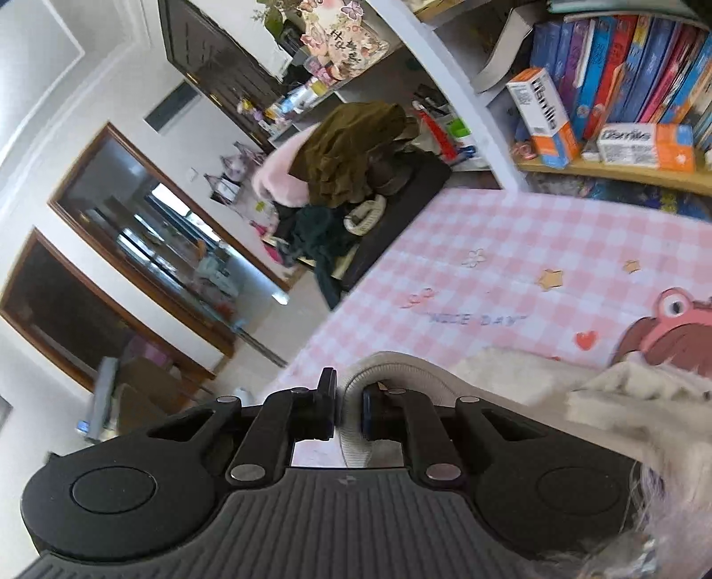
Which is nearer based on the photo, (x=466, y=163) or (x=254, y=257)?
(x=466, y=163)

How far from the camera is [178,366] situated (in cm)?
271.1

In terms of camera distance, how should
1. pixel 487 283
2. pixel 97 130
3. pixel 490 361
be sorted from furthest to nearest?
1. pixel 97 130
2. pixel 487 283
3. pixel 490 361

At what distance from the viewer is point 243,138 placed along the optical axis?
2.450 meters

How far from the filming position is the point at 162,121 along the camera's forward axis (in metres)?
2.154

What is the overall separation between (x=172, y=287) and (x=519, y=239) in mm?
2879

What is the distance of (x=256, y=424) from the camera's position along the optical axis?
0.074 metres

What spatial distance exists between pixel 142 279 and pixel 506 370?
286.3 centimetres

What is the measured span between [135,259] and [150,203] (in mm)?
505

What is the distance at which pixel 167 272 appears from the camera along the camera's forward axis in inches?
104.29

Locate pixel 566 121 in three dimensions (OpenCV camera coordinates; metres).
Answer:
(0.323, -0.253, 0.353)

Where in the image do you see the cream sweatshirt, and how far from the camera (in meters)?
(525, 377), 0.313 meters

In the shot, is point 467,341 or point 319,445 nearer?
point 467,341

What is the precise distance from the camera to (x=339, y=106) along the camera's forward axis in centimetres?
75.2

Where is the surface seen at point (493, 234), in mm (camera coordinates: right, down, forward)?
(240, -99, 490)

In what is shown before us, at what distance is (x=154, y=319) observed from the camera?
100.10 inches

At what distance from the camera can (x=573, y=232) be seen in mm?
374

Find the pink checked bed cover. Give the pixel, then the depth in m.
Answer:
[512, 250], 0.440 m

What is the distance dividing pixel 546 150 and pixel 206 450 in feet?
1.672
